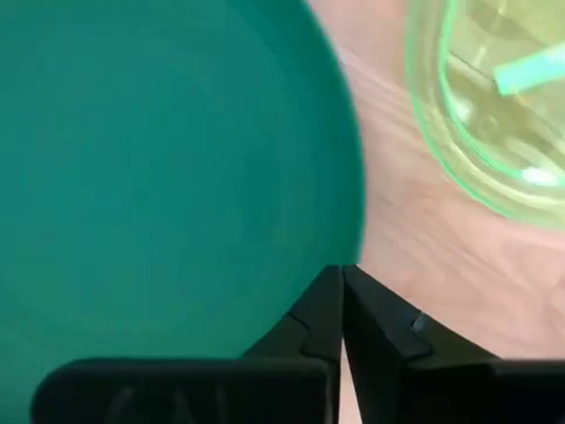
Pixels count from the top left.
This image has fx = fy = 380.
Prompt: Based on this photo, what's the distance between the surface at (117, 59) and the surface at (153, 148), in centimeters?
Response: Around 4.5 centimeters

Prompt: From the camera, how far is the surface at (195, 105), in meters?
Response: Around 0.186 meters

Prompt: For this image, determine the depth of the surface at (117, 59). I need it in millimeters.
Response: Around 186 millimeters

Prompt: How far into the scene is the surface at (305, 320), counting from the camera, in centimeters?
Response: Around 7.0 centimeters

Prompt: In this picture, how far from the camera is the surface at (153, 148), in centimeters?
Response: Around 19.3 centimeters

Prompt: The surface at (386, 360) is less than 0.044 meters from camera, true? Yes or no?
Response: No

